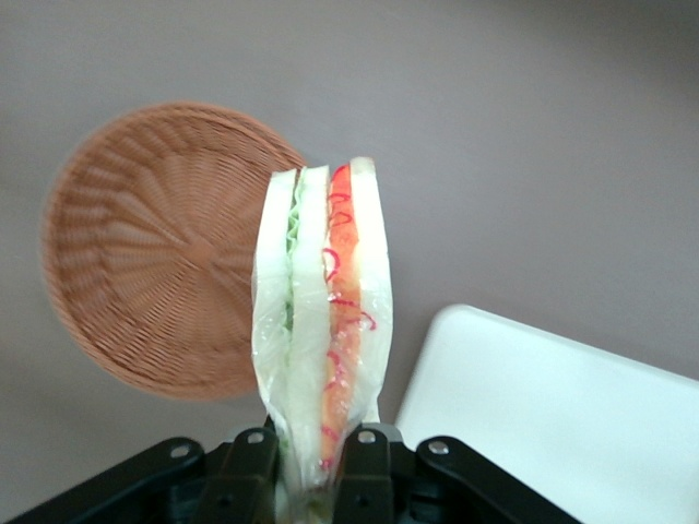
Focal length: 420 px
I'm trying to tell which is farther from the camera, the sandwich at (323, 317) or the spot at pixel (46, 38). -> spot at pixel (46, 38)
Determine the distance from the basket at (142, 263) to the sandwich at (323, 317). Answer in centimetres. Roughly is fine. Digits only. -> 38
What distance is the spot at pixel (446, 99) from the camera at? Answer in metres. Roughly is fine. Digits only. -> 0.45
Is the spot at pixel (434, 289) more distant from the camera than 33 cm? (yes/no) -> Yes.
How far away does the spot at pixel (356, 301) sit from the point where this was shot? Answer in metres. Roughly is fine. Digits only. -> 0.14
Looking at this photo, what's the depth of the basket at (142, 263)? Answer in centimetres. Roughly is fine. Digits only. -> 46
